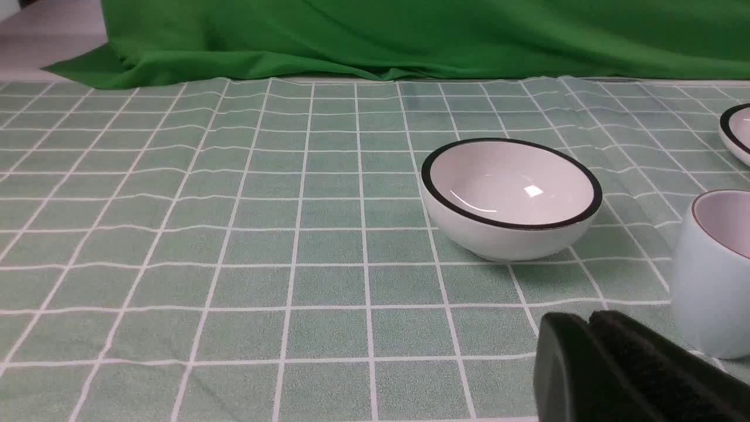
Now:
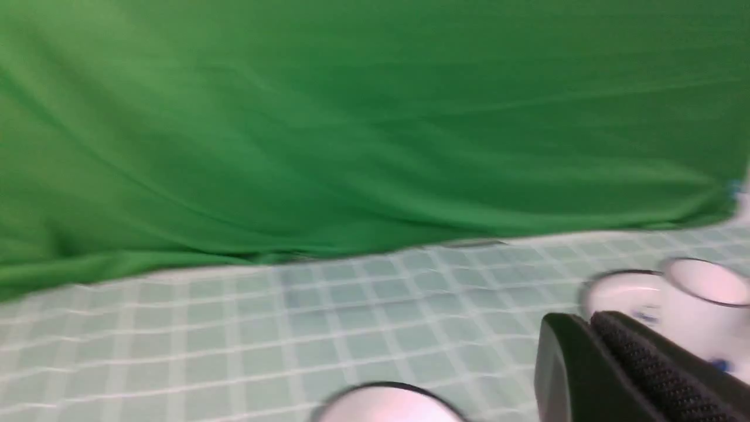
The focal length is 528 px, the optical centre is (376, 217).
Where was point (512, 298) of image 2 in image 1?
[644, 120]
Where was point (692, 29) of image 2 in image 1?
out of view
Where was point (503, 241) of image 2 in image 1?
[641, 80]
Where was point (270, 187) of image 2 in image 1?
out of view
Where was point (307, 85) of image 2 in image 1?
out of view
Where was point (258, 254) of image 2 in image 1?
[385, 70]
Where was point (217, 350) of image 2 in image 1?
[345, 130]
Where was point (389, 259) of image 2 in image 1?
[515, 83]
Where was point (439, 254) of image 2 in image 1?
[569, 82]
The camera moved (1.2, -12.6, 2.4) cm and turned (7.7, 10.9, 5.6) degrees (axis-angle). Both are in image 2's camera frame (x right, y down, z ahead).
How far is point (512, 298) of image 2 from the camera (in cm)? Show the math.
In image 1: (644, 120)
Lens distortion: small
Without the rotation = (644, 120) rotated by (-7.7, -10.9, -5.6) degrees = (518, 178)
Disparity in y = 178 - 298 = -120 px
Pixels from centre = 178 - 217 = -39 px
Depth = (focal length * move down - pixels from centre * move ahead) / disparity = (528 * (-12.6) - (-39) * 2.4) / (-120) = (-6652.8 - (-93.6)) / (-120) = -6559.2 / (-120) = 54.7 cm
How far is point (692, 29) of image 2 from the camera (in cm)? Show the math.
In image 1: out of view, so can't triangulate
Depth ~ 62.0 cm
